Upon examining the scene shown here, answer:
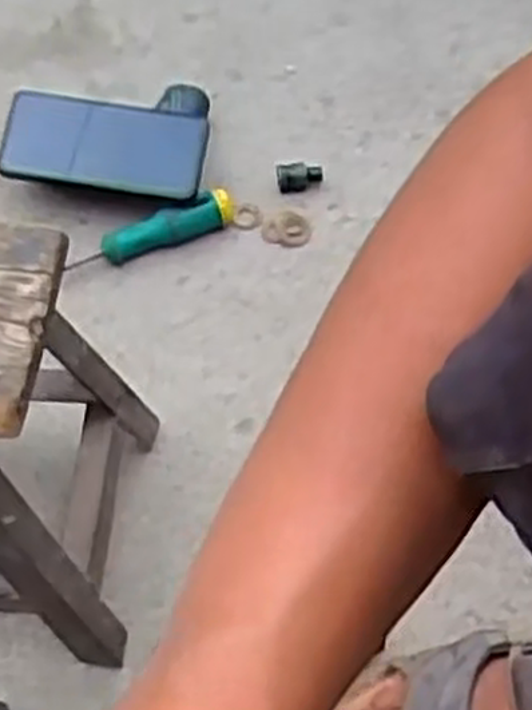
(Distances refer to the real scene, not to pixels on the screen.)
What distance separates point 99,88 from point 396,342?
2.197 feet

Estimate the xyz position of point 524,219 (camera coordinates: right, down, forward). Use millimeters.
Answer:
(71, -36, 284)

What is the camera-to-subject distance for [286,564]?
0.843 ft

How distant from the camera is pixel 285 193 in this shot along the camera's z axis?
82.0 cm

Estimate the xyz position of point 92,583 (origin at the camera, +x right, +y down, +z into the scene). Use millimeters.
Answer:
(-105, 139, 612)

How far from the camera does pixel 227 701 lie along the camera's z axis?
0.235m

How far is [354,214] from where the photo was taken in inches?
31.72

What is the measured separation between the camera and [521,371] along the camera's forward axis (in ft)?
0.745

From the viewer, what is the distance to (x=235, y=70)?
86.3 cm

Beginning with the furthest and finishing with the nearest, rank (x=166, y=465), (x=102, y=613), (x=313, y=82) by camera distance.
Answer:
(x=313, y=82) > (x=166, y=465) > (x=102, y=613)

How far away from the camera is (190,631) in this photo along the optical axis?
0.253 m

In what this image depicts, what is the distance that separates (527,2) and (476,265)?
69.6 centimetres

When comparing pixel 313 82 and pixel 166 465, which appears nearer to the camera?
pixel 166 465

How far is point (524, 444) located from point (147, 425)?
492 millimetres

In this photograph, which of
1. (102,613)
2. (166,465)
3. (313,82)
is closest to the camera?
(102,613)

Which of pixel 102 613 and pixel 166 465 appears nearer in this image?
pixel 102 613

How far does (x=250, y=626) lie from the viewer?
0.247 meters

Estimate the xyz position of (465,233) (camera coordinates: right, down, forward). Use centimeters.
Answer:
(5.5, -3.3, 28.4)

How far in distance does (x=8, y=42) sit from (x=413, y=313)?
682 mm

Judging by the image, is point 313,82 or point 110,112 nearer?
point 110,112

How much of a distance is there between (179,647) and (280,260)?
0.570 metres

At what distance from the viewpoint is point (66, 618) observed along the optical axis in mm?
590

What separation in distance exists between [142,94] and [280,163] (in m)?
0.151
